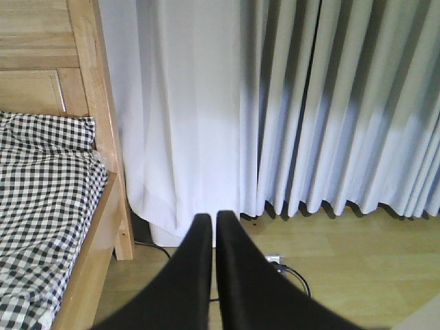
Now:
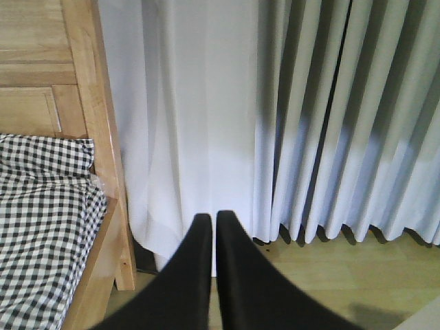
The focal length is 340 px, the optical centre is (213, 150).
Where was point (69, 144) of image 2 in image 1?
[72, 121]
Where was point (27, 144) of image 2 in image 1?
[35, 121]
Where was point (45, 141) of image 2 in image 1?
[51, 119]
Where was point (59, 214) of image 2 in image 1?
[67, 179]
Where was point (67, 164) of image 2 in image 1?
[71, 139]
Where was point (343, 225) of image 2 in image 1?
[323, 201]
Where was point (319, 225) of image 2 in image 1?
[301, 201]
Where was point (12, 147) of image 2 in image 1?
[22, 124]
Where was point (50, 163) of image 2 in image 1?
[56, 138]
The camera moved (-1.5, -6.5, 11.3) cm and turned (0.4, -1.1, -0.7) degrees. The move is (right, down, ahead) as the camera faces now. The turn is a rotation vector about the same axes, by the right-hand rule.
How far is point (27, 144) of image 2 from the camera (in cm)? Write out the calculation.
In image 1: (35, 121)
Lens distortion: small
Corrected for the turn = (35, 121) rotated by (-0.4, 1.1, 0.7) degrees = (44, 122)
Parallax in y = 122 - 144 = -22 px
Pixels from centre = 122 - 150 = -28 px
Depth = (focal length * move down - pixels from centre * move ahead) / parallax = (340 * (-6.5) - (-28) * 11.3) / (-22) = (-2210 - (-316.4)) / (-22) = -1893.6 / (-22) = 86.1 cm
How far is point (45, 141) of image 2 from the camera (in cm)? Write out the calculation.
In image 1: (51, 119)
Lens distortion: small
Corrected for the turn = (51, 119) rotated by (-0.4, 1.1, 0.7) degrees = (59, 120)
Parallax in y = 120 - 141 = -21 px
Pixels from centre = 120 - 150 = -30 px
Depth = (focal length * move down - pixels from centre * move ahead) / parallax = (340 * (-6.5) - (-30) * 11.3) / (-21) = (-2210 - (-339)) / (-21) = -1871 / (-21) = 89.1 cm
